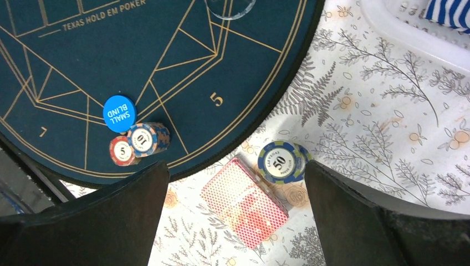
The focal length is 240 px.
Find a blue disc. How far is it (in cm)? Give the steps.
Position in the image: (119, 111)
Opposite edges: (119, 95), (119, 132)
Size in the image = 132 − 95 = 37 px
Real size ≈ 5.0 cm
Depth = focal length × real size / size in the image = 240 × 5.0 / 37 = 32.4 cm
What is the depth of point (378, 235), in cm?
7.1
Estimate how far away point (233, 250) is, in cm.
31.4
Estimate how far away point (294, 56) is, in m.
0.27
